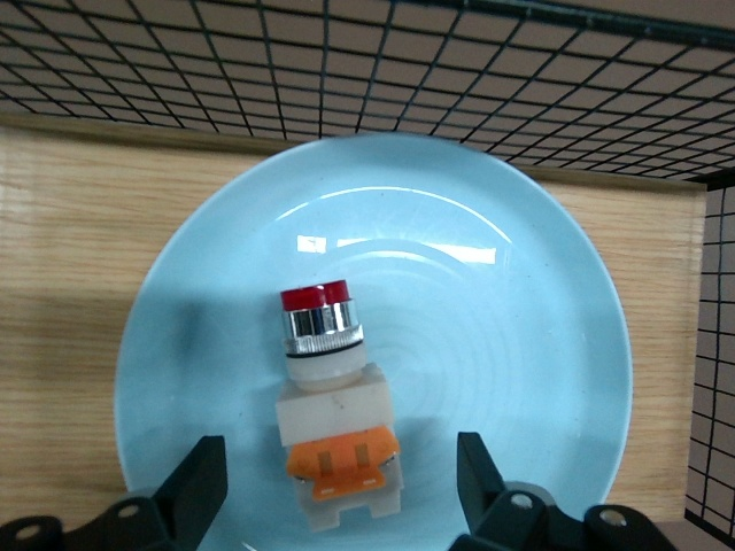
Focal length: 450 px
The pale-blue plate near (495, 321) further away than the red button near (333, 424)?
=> Yes.
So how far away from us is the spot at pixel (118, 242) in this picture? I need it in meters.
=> About 0.163 m from the camera.
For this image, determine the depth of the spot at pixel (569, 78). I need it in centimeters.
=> It's roughly 11.7 cm from the lens.
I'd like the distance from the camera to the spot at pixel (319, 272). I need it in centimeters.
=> It's about 16.6 cm away.
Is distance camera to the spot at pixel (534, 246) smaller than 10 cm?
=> No.
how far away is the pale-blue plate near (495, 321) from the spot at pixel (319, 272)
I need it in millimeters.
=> The distance is about 73 mm.
